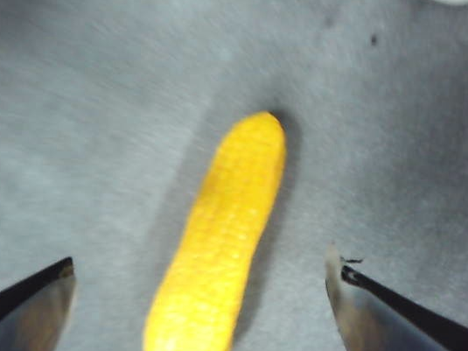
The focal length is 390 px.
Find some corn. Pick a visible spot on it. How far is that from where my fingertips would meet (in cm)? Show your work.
Where the fingertips would meet: pixel (203, 268), depth ≈ 13.4 cm
Corn: pixel (192, 319), depth ≈ 17.4 cm
Forward = object depth - fingertip depth = 17.4 - 13.4 = 4.0 cm
Right of the fingertips ≈ -0.5 cm
Down from the fingertips ≈ 3.0 cm
Distance = √(forward² + right² + down²) = √(4.0² + (-0.5)² + 3.0²) = 5.0 cm
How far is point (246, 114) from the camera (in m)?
0.208
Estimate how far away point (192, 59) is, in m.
0.212
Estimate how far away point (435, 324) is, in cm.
9.0
